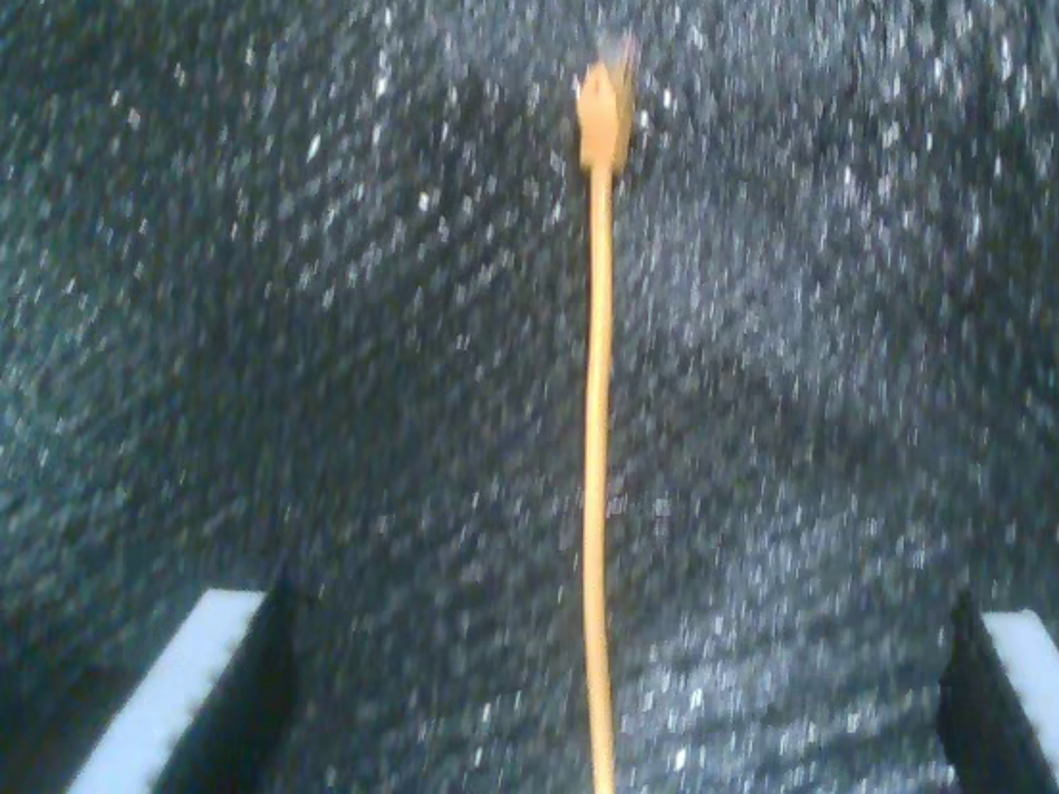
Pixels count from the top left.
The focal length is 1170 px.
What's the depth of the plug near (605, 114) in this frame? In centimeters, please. The depth is 34 centimeters.
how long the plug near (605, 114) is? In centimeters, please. Looks like 4 centimeters.
